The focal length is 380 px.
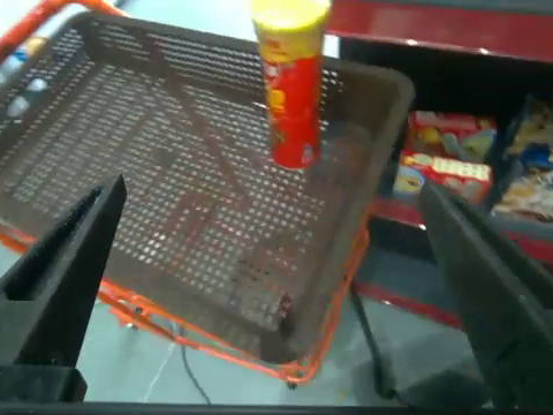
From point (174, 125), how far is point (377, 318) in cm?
80.1

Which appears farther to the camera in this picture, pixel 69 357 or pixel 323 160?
pixel 323 160

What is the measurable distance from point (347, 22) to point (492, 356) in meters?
0.430

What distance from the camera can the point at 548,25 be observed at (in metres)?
0.400

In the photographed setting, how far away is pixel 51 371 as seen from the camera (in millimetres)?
64

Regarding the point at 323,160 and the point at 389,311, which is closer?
the point at 323,160

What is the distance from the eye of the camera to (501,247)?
10.1 cm

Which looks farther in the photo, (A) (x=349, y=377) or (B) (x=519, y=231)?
(A) (x=349, y=377)

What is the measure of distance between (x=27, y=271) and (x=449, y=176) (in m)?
0.655

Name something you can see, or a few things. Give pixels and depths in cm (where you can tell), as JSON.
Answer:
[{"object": "cart basket", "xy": [104, 137]}, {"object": "chip can", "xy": [294, 98], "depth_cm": 36.1}]

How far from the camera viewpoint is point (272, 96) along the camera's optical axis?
0.366 meters

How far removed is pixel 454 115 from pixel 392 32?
12.23 inches

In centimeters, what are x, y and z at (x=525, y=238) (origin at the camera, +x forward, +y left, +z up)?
(68.0, -42.4, -5.3)

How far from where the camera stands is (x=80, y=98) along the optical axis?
1.874 feet

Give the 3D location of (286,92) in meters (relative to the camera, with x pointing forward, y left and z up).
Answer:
(0.355, -0.009, 0.107)

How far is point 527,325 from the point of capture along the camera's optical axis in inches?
3.24

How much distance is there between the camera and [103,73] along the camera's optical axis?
58.5cm

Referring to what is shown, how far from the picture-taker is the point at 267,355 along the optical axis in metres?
0.334
